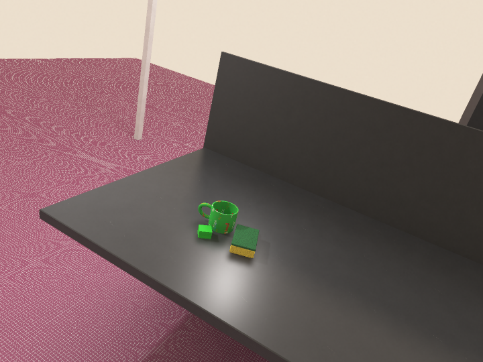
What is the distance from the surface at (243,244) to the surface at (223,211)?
about 0.158 m
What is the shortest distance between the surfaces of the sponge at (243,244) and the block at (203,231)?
about 0.057 m
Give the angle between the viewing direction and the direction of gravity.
about 65°
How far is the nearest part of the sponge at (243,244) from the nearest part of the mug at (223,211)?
about 0.009 m
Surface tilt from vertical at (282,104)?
about 0°
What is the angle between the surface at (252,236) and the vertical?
about 90°
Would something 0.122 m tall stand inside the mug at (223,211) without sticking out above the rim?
no
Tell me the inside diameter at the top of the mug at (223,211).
about 0.070 m
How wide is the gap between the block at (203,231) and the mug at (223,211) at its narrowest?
about 0.013 m
